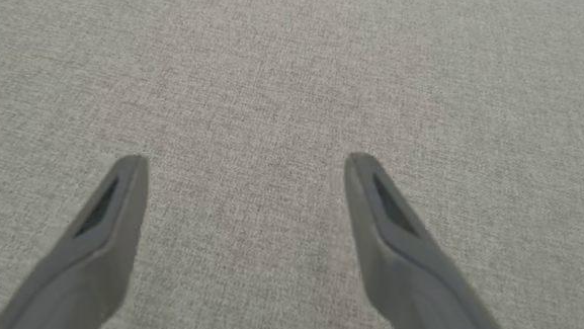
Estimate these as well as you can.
A string stretched from the spot at (560, 136) to the spot at (29, 111) would measure 200 mm.
A string stretched from the spot at (325, 290) to the spot at (14, 16) would measure 170 mm.
A string stretched from the spot at (353, 321) to the spot at (401, 81) would measure 102 mm.
Comparing how far the spot at (29, 111) and the spot at (401, 81) are from the camera, the nearer is the spot at (29, 111).
Relative to the camera, the spot at (578, 165) sits at a depth of 191 mm.
From where the picture was taken, the spot at (14, 16) is about 200 mm away.
The camera sees the spot at (325, 290) at a depth of 149 mm.
